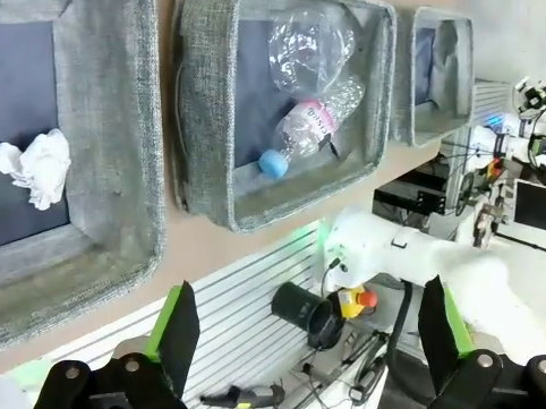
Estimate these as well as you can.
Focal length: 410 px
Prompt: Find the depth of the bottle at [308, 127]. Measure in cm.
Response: 44.9

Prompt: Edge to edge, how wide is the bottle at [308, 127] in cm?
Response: 5.2

